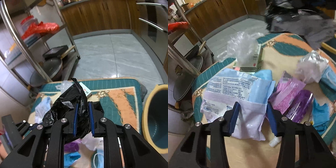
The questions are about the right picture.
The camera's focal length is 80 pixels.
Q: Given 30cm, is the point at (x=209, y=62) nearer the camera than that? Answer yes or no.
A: no
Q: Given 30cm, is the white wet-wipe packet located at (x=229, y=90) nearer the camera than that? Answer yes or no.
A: yes
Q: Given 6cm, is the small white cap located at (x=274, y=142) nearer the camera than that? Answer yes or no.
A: no
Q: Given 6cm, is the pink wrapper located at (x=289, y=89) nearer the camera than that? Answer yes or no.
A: no
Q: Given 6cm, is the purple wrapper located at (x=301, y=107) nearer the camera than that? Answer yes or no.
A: no
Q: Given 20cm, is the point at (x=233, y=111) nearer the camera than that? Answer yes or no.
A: yes
